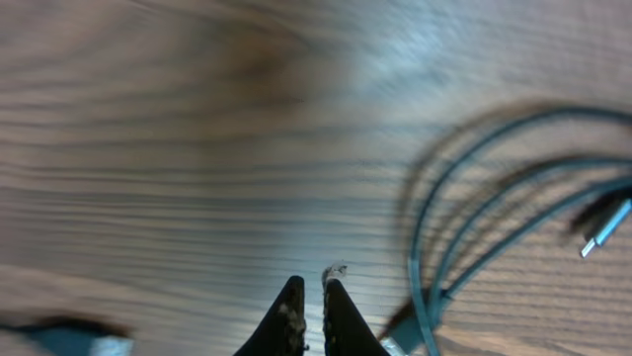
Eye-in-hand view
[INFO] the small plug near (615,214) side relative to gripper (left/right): right
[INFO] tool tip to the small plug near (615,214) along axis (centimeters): 4.9
